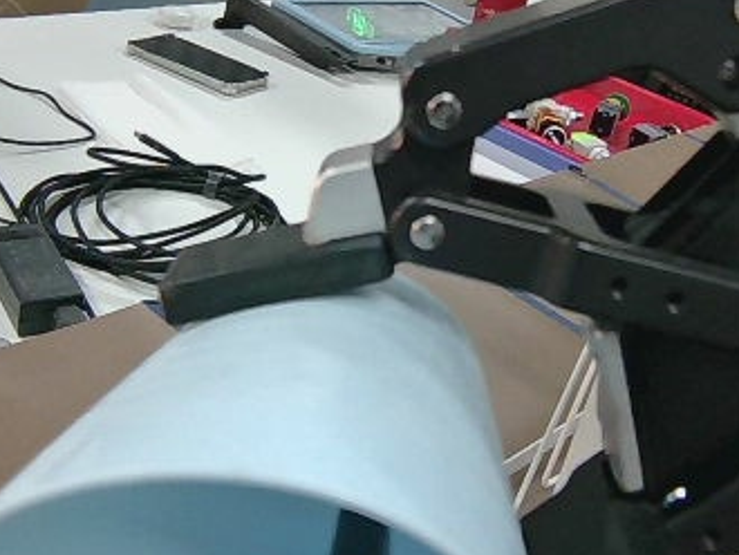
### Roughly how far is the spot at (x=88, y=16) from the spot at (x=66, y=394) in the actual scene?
86 cm.

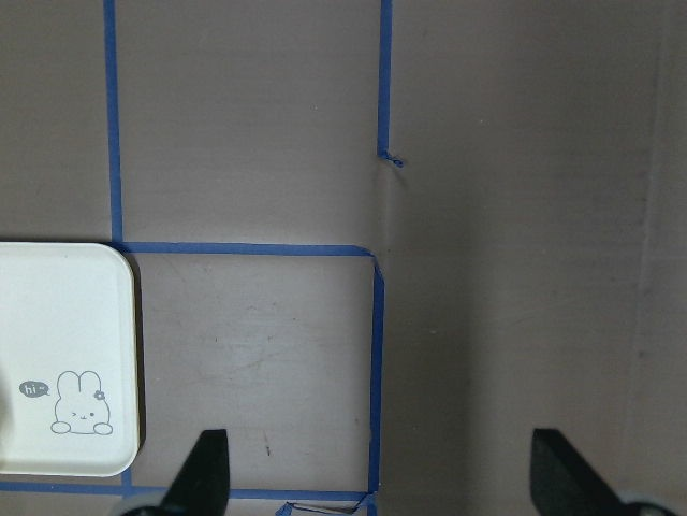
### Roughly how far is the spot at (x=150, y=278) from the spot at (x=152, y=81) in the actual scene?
18 cm.

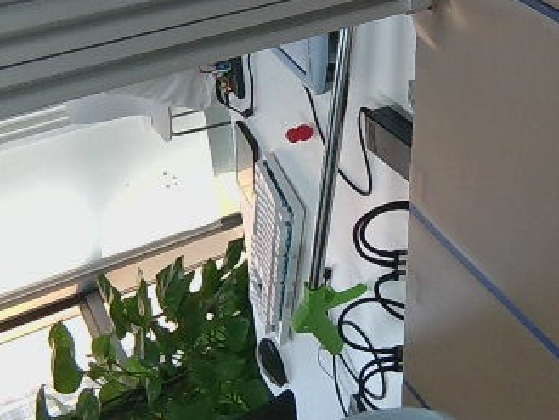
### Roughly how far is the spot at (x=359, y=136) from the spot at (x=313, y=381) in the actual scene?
66 cm.

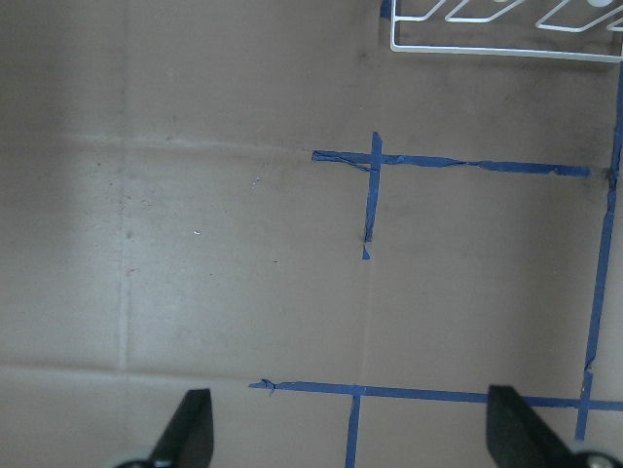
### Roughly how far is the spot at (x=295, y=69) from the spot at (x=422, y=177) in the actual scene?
17 cm.

